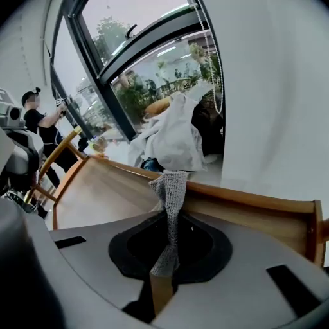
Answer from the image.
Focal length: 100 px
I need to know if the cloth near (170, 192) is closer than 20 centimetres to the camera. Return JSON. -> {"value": true}
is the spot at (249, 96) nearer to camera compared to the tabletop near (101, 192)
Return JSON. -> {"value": true}
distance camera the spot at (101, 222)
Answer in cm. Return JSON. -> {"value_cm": 14.3}
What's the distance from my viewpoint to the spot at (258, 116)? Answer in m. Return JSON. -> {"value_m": 0.125}
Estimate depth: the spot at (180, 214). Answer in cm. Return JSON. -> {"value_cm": 8.9}
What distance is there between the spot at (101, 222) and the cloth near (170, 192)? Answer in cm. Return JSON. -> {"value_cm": 14.7}
